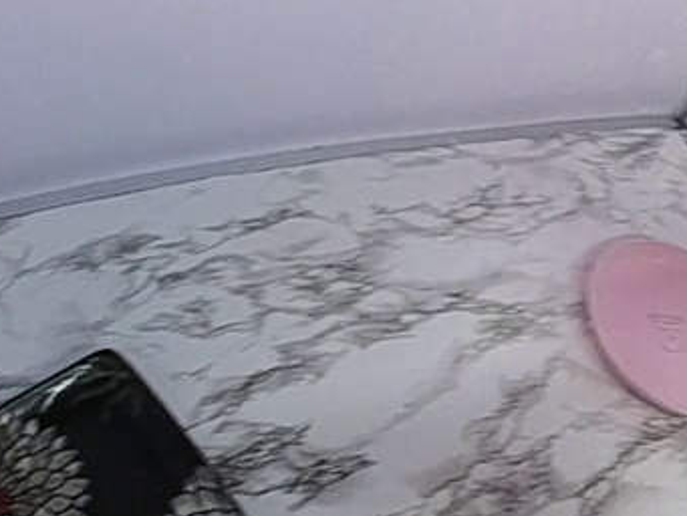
Q: Compute the depth of point (264,103) in camera coordinates.
A: 659 mm
Q: Any idea how far point (53,25) is from point (174,369)?
A: 307 mm
Q: Is the camera more than 790 mm away from point (89,291)?
A: no
